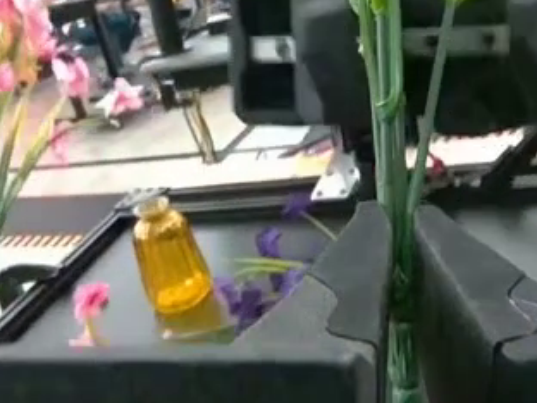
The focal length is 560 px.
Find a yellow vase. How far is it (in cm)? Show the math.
Position in the image: (174, 269)
Endpoints: (147, 201), (187, 309)
Apparent size = √((187 − 147)² + (309 − 201)²) = 115 px
Real size ≈ 11.5 cm
Depth = focal length × real size / apparent size = 560 × 11.5 / 115 = 56.0 cm
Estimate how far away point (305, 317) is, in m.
0.063
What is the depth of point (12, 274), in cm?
63.6
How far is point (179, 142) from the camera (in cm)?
360.4
